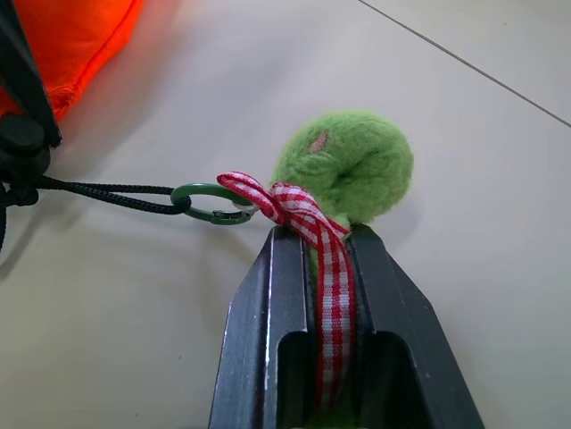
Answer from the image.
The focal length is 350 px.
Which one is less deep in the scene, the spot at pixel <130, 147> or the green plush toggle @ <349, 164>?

The green plush toggle @ <349, 164>, by the look of it.

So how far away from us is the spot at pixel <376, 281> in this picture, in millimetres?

It's roughly 65 millimetres from the lens.

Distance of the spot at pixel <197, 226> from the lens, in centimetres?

Its depth is about 11 centimetres.

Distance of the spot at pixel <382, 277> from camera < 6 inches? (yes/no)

Yes

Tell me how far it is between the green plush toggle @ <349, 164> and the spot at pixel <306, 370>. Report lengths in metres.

Close to 0.05 metres.

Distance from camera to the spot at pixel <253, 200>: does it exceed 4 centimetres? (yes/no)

Yes

